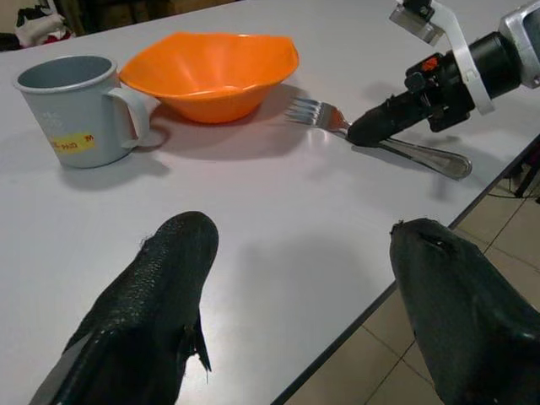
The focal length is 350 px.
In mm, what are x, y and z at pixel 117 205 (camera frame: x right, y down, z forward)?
(-127, 1, 275)

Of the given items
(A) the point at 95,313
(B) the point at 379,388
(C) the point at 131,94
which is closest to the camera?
(A) the point at 95,313

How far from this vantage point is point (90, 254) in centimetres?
23.9

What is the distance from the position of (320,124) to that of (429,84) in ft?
0.389

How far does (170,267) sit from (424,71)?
26.4 centimetres

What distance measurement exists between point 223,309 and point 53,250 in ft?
0.444

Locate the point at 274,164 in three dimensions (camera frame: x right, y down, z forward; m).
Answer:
(0.000, -0.037, 0.314)

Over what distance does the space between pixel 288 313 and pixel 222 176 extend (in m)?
0.142

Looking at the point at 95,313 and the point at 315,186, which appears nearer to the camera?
the point at 95,313

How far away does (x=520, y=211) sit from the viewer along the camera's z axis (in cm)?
113.4

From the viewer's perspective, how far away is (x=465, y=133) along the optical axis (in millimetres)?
348

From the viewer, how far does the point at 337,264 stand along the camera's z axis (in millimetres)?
232

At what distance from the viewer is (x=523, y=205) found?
115.6 cm

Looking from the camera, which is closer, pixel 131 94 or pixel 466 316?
pixel 466 316

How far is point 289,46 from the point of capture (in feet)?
1.241

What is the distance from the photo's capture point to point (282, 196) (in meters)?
0.282

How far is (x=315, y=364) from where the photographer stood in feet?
0.617

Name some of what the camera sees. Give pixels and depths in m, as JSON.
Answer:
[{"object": "mug", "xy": [71, 109], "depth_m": 0.263}]
